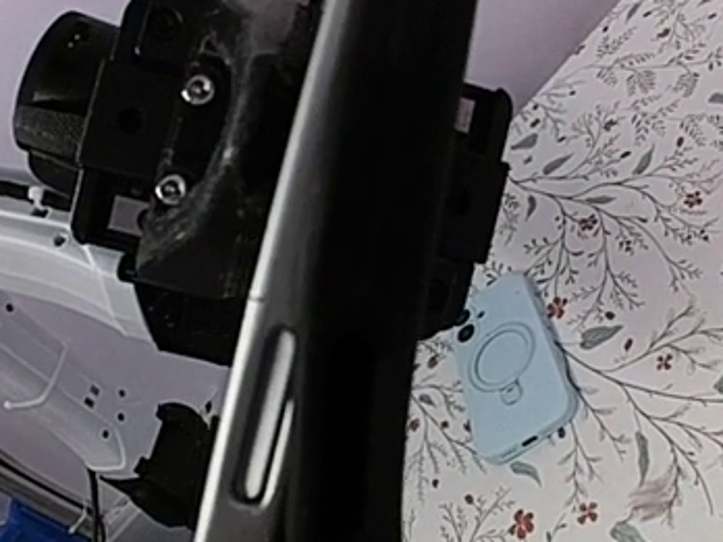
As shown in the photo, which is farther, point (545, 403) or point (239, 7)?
point (545, 403)

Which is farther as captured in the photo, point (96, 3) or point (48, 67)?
point (96, 3)

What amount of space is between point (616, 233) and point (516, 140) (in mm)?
194

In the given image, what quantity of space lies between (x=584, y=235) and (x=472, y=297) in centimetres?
10.2

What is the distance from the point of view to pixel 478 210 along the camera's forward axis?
0.174 meters

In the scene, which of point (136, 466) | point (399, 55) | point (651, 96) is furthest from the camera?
point (651, 96)

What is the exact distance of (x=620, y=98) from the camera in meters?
0.585

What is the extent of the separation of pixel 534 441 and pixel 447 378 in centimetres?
11.4

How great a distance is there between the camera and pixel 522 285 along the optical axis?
53.1cm

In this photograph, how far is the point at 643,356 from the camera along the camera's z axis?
0.424 metres

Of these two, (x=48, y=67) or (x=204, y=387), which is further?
(x=204, y=387)

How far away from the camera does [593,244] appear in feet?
1.684

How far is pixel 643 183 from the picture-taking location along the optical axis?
1.667 ft

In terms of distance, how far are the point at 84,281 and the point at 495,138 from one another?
0.654ft

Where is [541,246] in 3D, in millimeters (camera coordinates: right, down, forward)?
(144, -19, 555)

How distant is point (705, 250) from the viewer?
0.432 meters

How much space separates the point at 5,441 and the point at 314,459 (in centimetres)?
81.6

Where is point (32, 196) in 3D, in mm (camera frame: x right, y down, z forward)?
(-153, -33, 304)

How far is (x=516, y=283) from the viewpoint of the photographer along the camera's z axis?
537mm

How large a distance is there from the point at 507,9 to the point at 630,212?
324mm

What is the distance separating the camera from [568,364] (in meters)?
0.465

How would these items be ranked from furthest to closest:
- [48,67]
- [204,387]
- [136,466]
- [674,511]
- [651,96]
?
[204,387] > [651,96] > [136,466] > [674,511] > [48,67]

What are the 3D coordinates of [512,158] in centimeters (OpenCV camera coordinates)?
(14.3, -10.6, 65.6)
